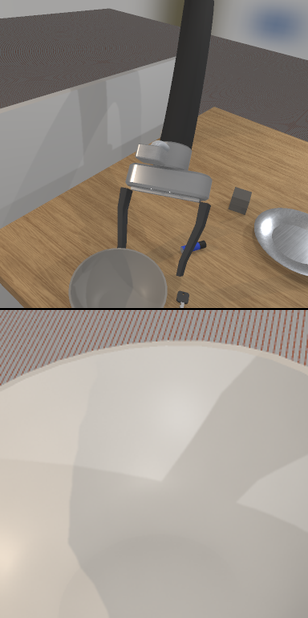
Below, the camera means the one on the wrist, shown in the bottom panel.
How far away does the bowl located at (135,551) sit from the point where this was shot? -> 241mm
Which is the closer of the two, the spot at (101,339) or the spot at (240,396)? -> The spot at (240,396)
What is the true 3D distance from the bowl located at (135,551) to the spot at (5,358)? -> 1338mm
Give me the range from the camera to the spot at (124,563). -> 238mm
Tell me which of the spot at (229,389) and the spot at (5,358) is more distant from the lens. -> The spot at (5,358)
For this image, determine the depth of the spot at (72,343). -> 1521mm
